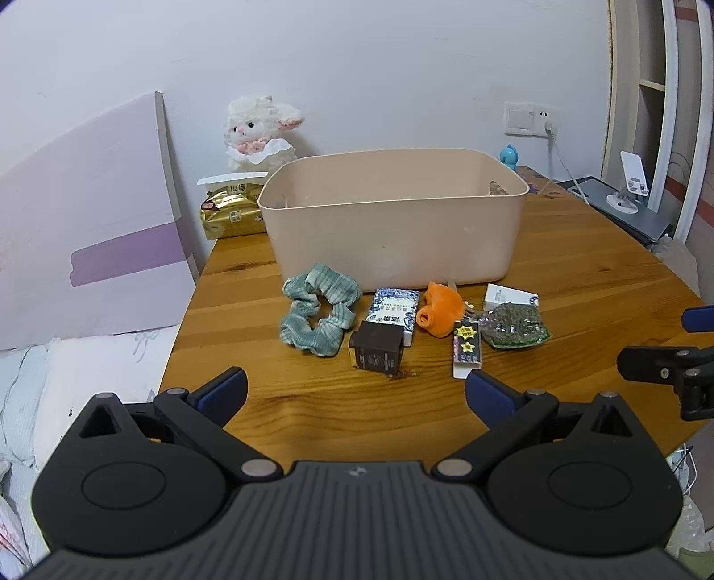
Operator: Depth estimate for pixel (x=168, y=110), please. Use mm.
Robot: It's about 575 millimetres away.
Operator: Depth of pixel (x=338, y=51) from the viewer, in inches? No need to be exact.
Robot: It's 22 inches away.
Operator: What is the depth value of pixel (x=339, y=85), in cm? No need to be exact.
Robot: 62 centimetres or so.
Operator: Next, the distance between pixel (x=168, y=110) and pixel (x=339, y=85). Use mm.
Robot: Best guess: 391 millimetres.
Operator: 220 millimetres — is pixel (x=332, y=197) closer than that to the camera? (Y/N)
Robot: N
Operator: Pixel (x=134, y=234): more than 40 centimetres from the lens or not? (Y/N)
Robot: Y
